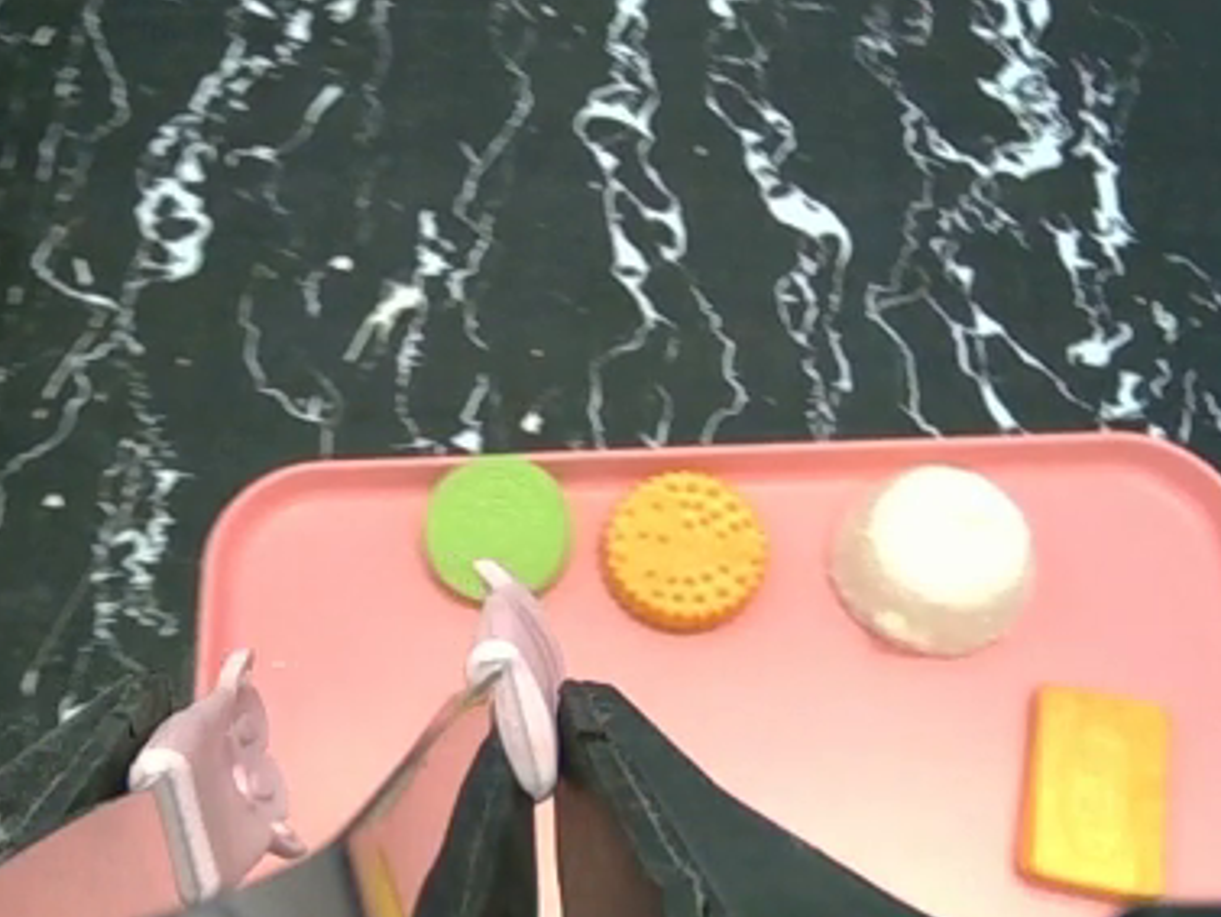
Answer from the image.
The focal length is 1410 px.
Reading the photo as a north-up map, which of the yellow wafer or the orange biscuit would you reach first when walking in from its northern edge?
the orange biscuit
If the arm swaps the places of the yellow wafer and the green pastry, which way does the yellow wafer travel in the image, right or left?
left
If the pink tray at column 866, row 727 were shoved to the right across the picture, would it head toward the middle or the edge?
the edge
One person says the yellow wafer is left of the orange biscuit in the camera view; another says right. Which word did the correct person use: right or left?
right
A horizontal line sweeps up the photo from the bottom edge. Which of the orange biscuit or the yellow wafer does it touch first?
the yellow wafer
